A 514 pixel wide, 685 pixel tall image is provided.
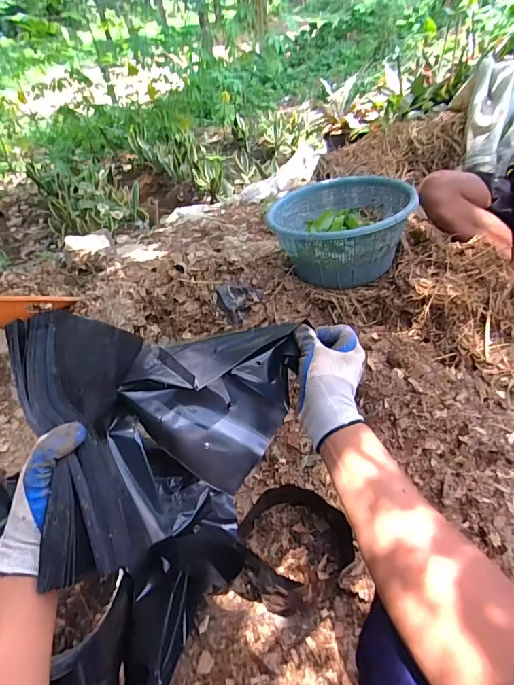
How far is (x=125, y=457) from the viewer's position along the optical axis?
458 mm

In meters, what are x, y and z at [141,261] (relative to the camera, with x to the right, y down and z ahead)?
(-0.465, -0.323, 1.622)

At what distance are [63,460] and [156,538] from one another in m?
0.14

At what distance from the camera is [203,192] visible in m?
2.55

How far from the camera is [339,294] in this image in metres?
1.02

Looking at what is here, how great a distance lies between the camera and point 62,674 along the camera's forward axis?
0.53 meters

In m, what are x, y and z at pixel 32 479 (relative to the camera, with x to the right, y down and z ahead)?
(-0.196, 0.119, 0.352)

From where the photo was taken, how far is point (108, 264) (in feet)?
5.04

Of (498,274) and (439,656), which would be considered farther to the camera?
(498,274)

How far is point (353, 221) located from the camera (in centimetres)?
111.6

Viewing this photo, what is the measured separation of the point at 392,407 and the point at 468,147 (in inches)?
42.85

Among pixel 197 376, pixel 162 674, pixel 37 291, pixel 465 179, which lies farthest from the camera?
pixel 37 291

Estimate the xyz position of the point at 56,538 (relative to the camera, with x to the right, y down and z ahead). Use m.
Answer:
(-0.173, 0.169, 0.349)

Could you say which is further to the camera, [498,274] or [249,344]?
[498,274]

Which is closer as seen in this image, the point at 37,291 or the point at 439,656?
the point at 439,656

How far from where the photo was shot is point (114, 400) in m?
0.46

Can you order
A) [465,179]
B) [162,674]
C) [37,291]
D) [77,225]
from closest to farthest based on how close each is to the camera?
[162,674], [465,179], [37,291], [77,225]

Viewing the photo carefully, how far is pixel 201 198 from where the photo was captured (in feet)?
8.44

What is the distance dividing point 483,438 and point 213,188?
6.832 ft

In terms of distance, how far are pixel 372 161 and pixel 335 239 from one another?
85.3 cm

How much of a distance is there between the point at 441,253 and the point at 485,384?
342 millimetres

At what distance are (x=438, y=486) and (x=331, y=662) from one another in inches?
13.74

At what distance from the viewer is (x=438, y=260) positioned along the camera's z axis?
101.7cm
